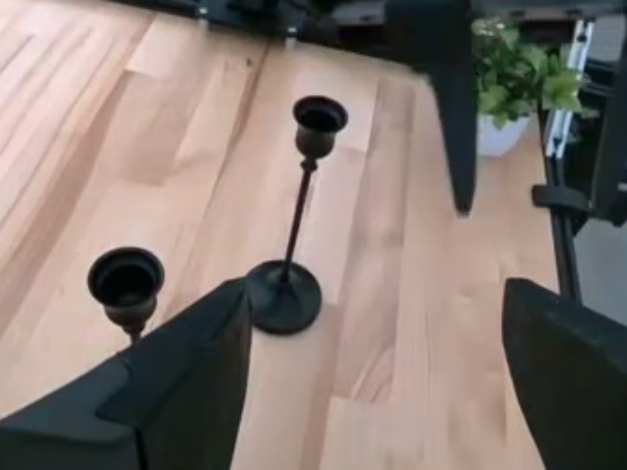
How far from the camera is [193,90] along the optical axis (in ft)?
2.15

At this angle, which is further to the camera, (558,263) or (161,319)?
(558,263)

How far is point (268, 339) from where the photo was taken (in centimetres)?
48.9

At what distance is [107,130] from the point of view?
60.4 centimetres

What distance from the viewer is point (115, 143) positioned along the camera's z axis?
1.953ft

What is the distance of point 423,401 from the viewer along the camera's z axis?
18.74 inches

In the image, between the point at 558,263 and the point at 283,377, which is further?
the point at 558,263

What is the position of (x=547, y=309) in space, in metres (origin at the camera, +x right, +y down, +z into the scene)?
(0.035, 0.011, 0.089)

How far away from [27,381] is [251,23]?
1.546 ft

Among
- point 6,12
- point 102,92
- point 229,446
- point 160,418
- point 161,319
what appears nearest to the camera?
point 160,418

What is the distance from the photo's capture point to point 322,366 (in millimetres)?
482

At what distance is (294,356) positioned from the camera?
1.590 ft

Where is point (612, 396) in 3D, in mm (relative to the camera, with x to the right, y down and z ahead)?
(36, 19, 73)

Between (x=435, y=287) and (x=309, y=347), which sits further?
(x=435, y=287)

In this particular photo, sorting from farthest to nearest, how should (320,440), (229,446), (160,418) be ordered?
(320,440)
(229,446)
(160,418)

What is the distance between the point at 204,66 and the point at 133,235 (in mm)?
244

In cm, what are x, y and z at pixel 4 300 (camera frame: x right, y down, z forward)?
(-24.2, 5.1, 48.0)

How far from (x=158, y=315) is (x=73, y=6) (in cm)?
43.9

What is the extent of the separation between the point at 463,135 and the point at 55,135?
0.48 meters

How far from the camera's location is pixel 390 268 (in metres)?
0.55

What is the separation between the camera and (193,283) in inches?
20.13

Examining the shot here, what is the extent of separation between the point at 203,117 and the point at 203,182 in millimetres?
92

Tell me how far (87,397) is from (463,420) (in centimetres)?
44.6
